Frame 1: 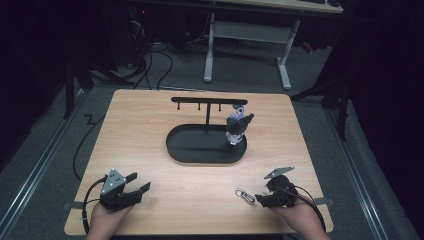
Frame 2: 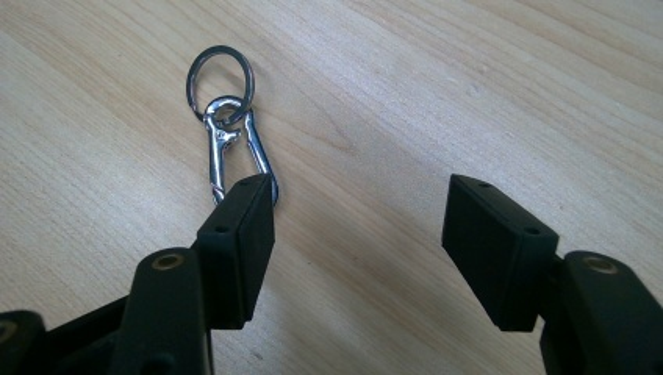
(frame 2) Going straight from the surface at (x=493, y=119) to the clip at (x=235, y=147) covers ten centimetres.
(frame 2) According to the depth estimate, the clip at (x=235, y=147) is thirteen centimetres from the camera.
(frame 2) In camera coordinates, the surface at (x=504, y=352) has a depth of twelve centimetres.
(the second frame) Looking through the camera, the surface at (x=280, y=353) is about twelve centimetres away.
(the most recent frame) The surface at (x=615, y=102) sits thirteen centimetres from the camera.
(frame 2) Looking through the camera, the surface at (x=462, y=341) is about twelve centimetres away.
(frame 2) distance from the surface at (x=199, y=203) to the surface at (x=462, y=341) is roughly eleven centimetres
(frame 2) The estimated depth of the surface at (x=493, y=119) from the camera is thirteen centimetres.
